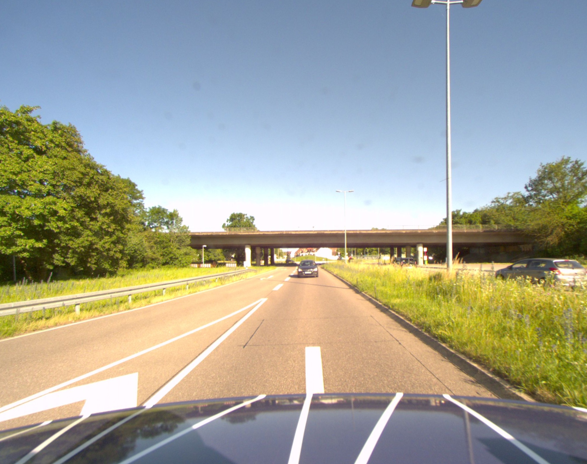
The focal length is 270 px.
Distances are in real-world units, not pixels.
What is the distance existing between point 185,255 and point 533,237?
63.6 metres

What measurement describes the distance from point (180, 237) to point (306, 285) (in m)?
36.8

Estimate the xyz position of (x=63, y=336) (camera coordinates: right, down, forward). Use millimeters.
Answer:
(-5796, 2690, 6895)

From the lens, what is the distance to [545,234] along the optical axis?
4107cm

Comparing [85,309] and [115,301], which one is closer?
[85,309]

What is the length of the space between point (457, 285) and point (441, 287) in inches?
35.5

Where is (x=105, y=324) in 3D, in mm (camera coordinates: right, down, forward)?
(-5654, 2825, 8172)

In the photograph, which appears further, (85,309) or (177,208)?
(177,208)

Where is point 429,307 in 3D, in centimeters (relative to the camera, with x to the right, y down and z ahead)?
(326, 179, 600)

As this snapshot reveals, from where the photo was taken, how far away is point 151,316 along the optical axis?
905 centimetres

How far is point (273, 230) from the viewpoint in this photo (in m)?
52.2

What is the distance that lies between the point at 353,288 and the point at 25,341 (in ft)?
37.1

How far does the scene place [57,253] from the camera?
17.2 metres

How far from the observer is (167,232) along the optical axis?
1865 inches

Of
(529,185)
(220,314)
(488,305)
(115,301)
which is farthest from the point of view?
(529,185)

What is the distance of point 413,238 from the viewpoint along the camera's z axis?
49.8 meters

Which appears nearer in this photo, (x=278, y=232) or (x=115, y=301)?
(x=115, y=301)

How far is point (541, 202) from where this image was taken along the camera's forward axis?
1576 inches

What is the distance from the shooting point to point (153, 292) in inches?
461

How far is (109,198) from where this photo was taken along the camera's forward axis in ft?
61.6

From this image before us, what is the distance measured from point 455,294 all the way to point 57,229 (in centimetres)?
2295

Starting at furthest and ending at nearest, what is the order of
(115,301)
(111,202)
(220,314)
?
(111,202) > (115,301) > (220,314)

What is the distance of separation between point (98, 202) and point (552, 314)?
2203 cm
